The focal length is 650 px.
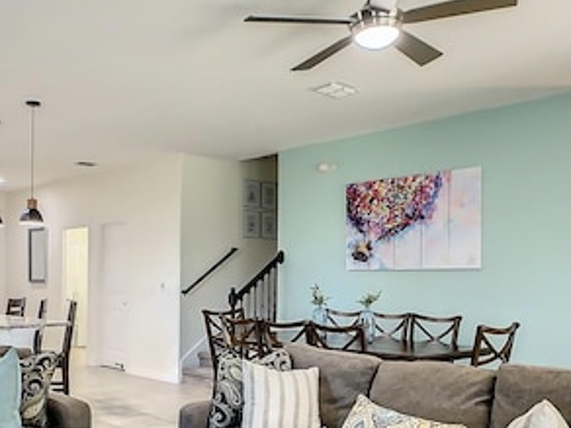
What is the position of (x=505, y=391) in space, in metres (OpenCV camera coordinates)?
(0.87, 0.71, 2.53)

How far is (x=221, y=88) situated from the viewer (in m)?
5.32

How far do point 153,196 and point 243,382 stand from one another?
18.3 ft

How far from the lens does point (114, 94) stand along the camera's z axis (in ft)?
18.0

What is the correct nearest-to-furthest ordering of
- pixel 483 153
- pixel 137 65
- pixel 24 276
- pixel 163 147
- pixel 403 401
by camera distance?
pixel 403 401, pixel 137 65, pixel 483 153, pixel 163 147, pixel 24 276

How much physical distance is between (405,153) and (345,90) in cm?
143

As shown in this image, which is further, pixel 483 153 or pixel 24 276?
pixel 24 276

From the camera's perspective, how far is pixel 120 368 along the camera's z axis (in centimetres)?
886

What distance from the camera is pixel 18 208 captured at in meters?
11.4

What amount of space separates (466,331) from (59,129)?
4.47 m

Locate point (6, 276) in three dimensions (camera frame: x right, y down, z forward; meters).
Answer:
(-4.99, 1.15, 11.64)

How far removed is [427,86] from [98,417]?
4.04 m

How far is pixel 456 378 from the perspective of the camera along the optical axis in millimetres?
2751

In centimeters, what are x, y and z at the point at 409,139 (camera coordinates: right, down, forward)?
(121, -70, 655)

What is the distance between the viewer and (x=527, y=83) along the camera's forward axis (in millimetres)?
5159

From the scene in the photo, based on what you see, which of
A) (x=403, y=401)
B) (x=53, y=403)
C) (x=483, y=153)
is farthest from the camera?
(x=483, y=153)

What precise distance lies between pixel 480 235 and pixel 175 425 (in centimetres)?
316

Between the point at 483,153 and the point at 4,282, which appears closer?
the point at 483,153

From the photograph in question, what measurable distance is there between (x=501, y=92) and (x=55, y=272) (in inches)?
295

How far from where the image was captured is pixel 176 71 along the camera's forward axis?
4871mm

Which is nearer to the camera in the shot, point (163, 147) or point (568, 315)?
point (568, 315)

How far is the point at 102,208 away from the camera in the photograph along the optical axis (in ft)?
30.7

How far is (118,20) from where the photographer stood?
3931mm
